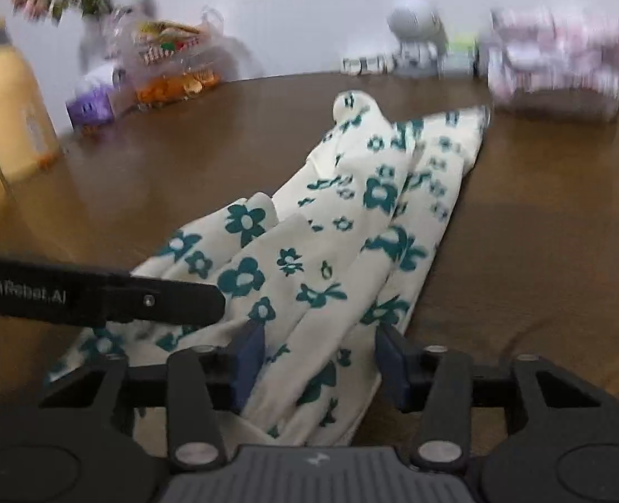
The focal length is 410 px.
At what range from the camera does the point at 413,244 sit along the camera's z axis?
236mm

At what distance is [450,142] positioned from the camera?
32.6 cm

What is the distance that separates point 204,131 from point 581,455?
648 mm

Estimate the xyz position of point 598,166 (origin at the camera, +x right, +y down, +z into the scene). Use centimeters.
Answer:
(23.4, -6.7, 27.4)

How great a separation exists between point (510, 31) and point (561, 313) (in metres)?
0.333

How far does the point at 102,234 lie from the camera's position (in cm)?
40.6

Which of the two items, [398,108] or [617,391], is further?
[398,108]

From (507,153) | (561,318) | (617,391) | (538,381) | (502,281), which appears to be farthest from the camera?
(507,153)

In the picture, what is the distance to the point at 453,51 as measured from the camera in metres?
0.600

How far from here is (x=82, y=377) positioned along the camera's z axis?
0.261 feet

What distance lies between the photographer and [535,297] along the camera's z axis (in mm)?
196

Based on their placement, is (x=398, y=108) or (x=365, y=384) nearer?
(x=365, y=384)

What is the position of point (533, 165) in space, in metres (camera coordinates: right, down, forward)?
(0.183, -0.070, 0.300)

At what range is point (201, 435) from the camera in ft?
0.206

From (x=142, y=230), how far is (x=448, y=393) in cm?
36.4

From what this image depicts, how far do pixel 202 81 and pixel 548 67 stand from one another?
716 millimetres

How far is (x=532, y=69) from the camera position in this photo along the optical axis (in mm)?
371

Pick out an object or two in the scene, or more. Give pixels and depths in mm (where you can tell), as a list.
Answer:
- yellow bottle [9,105]: 640 mm
- garment [349,222]
